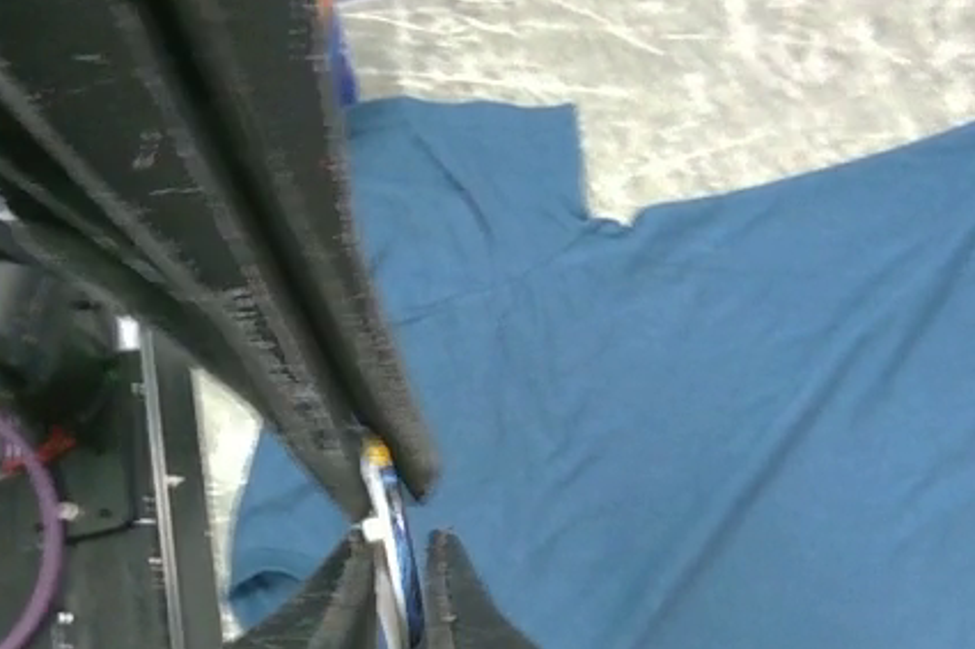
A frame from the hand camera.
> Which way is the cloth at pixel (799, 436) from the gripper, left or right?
right
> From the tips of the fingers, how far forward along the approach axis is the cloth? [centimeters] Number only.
24.7
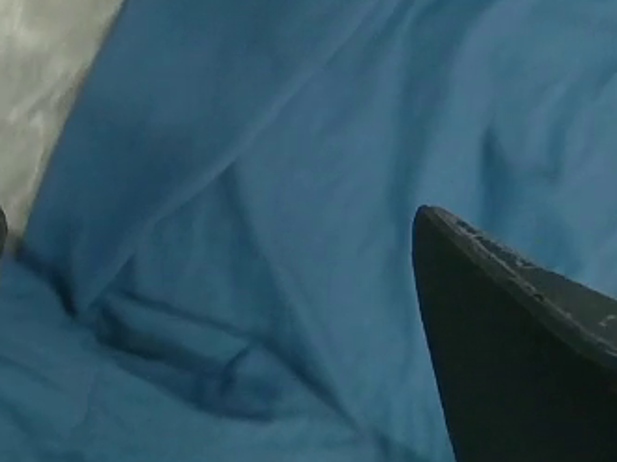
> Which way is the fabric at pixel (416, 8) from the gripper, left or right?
right
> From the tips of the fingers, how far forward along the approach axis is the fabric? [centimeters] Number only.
21.3
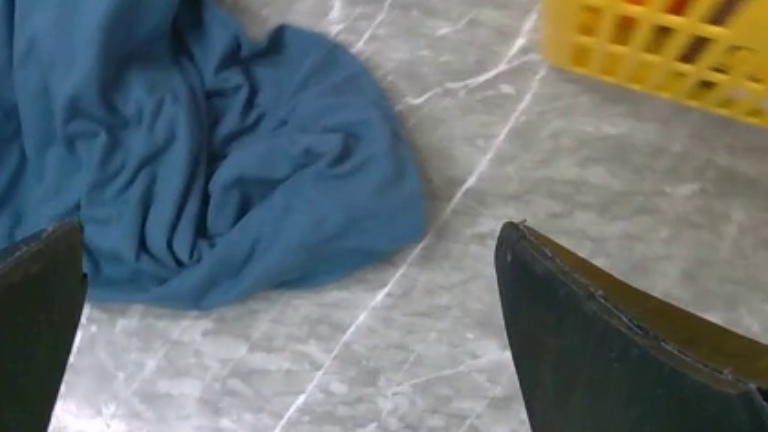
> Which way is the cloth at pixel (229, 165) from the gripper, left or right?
left
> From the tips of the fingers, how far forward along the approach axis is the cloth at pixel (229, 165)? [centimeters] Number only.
16.3
